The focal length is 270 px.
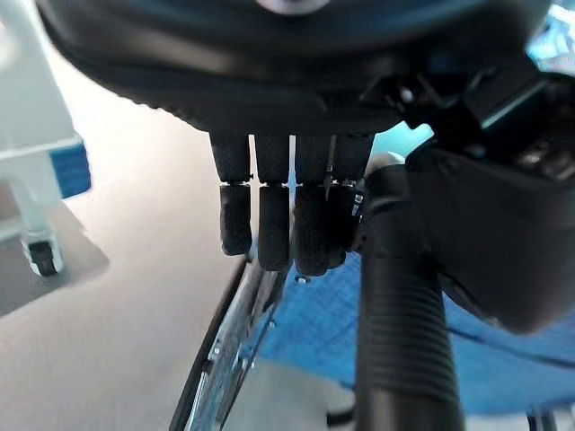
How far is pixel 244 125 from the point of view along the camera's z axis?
77mm

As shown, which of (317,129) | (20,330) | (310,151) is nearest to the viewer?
(317,129)

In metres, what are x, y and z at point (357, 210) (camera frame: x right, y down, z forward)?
(0.025, -0.007, 0.118)

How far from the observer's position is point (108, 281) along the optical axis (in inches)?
21.58

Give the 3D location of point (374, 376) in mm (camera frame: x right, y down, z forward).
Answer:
(18, 37, 66)

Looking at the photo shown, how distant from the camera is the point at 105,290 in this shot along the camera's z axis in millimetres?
537

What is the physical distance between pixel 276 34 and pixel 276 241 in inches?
3.51

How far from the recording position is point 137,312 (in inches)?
20.89

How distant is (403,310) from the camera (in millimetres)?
69

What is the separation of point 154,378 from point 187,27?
1.874ft

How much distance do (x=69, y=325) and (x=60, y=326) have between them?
0.044 ft

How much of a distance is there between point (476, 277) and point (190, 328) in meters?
0.578

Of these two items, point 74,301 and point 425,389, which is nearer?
point 425,389

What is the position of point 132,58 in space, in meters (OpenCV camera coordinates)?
(-0.032, -0.032, 0.052)

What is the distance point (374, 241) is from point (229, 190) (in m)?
0.079

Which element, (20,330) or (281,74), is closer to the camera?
(281,74)

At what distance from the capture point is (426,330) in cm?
6.8

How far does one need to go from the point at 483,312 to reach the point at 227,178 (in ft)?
0.347

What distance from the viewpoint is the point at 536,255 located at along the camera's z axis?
0.165 feet

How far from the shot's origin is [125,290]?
548 mm

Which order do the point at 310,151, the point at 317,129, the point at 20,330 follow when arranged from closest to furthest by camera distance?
the point at 317,129
the point at 310,151
the point at 20,330

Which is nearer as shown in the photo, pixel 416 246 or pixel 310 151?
pixel 416 246

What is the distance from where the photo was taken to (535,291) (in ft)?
0.176
